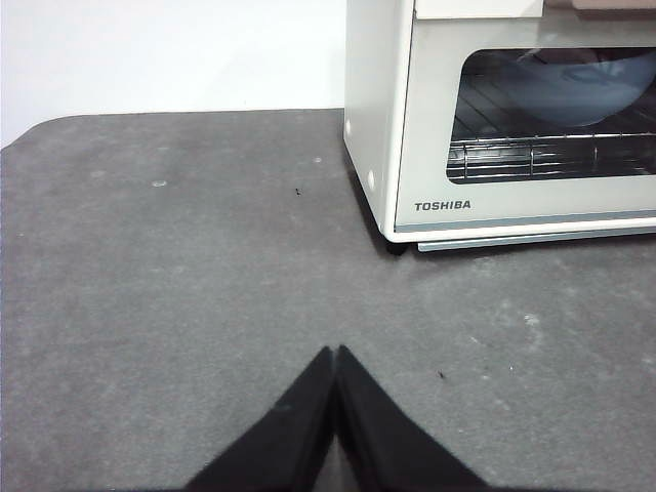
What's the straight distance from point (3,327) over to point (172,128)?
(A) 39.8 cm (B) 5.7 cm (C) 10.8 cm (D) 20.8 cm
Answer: (A) 39.8 cm
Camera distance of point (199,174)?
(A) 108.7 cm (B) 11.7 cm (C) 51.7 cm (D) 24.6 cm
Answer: (C) 51.7 cm
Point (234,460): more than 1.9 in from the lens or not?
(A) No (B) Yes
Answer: (B) Yes
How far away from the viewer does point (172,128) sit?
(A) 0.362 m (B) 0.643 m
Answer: (B) 0.643 m
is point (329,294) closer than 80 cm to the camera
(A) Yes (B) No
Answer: (A) Yes
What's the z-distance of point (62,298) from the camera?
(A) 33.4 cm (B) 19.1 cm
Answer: (A) 33.4 cm
